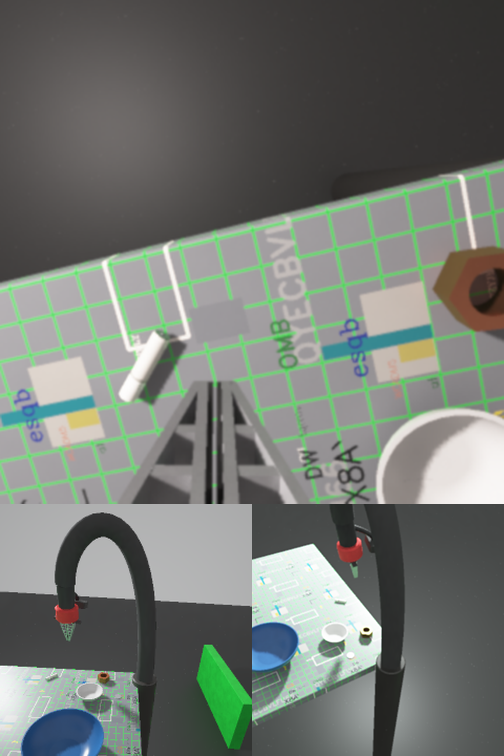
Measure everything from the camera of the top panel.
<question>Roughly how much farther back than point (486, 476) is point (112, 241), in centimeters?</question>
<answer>92.9 cm behind.</answer>
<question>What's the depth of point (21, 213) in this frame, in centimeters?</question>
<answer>It's roughly 117.7 cm from the lens.</answer>
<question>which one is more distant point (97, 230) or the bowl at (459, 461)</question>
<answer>Point (97, 230) is the more distant one.</answer>
